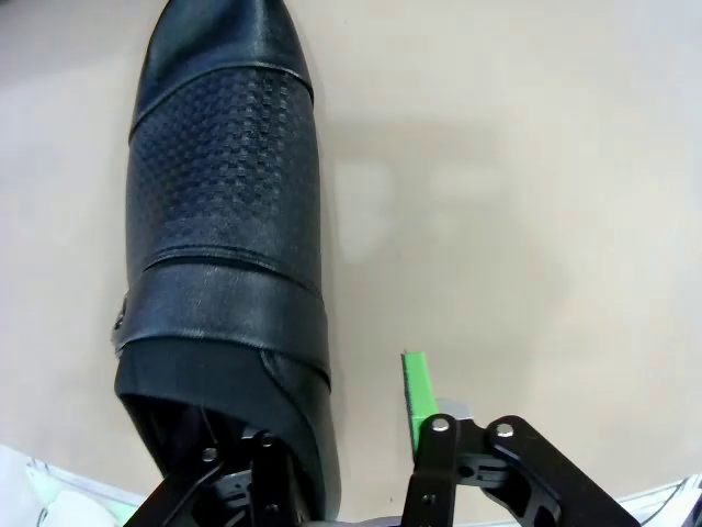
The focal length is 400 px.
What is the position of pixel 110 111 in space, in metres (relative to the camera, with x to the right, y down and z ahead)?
(-0.126, -0.082, 0.168)

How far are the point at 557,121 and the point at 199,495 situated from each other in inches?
8.01

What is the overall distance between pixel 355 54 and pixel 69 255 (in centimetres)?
18.7

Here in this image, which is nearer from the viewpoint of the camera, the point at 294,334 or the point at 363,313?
the point at 294,334

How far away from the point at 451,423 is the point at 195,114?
0.131m

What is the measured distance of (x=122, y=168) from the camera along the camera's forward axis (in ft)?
0.576

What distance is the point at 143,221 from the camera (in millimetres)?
121

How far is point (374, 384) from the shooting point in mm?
200

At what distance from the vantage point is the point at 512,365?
0.196 meters

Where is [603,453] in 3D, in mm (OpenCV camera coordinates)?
(169, 124, 211)

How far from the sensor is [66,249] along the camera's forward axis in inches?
7.35

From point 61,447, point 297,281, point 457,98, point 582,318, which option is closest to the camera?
point 297,281

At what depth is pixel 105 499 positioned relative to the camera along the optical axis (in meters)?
0.405

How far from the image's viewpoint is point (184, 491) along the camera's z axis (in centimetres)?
8.0

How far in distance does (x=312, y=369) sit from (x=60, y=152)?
189mm

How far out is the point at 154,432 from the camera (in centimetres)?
10.8

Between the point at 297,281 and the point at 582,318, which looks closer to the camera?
the point at 297,281

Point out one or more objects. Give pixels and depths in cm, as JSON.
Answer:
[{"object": "glossy black shoe", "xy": [225, 220], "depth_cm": 11.6}]
